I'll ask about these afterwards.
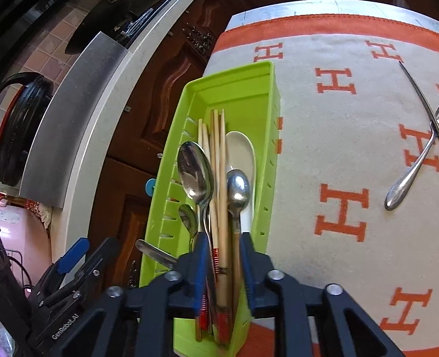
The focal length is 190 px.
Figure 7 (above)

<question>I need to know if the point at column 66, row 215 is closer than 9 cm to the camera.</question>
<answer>No.</answer>
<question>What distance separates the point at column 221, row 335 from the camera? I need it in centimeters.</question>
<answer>Approximately 13.3 cm.</answer>
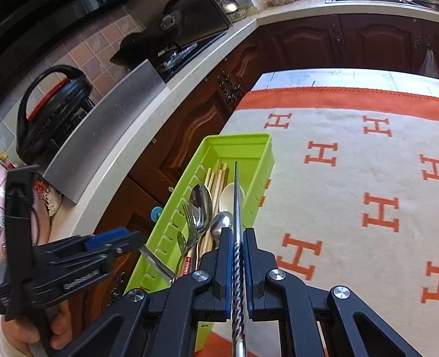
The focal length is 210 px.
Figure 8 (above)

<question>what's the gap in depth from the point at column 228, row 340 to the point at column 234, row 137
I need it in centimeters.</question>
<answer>Approximately 13.5 cm.</answer>
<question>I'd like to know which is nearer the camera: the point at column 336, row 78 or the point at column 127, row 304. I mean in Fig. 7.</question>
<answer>The point at column 127, row 304.</answer>
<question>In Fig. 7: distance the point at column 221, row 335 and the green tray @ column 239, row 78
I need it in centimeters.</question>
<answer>Approximately 26.8 cm.</answer>
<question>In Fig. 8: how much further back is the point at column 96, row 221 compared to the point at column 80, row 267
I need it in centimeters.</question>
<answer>Approximately 19.3 cm.</answer>
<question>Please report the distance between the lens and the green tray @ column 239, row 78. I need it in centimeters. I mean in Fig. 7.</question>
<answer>Approximately 20.4 cm.</answer>
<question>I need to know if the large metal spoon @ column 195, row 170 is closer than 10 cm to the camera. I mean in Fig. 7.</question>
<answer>No.</answer>
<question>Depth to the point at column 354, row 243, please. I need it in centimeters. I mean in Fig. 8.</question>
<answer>Approximately 17.9 cm.</answer>
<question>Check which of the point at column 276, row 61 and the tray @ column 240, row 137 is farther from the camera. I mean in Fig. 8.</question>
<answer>The point at column 276, row 61.</answer>
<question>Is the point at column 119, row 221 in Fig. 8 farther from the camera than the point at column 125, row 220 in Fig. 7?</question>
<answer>Yes.</answer>
